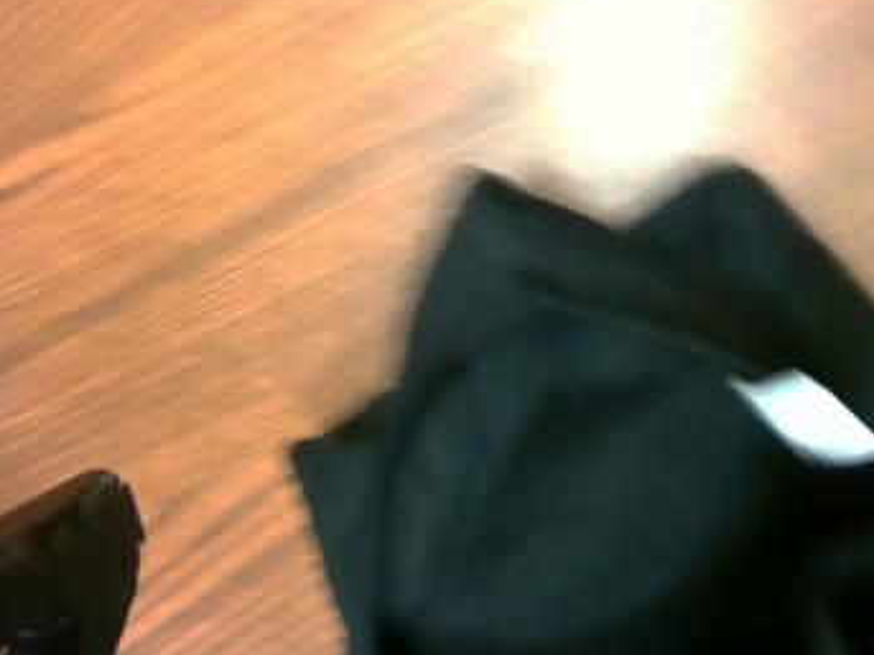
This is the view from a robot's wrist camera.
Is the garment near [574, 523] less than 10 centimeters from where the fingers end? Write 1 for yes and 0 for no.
0
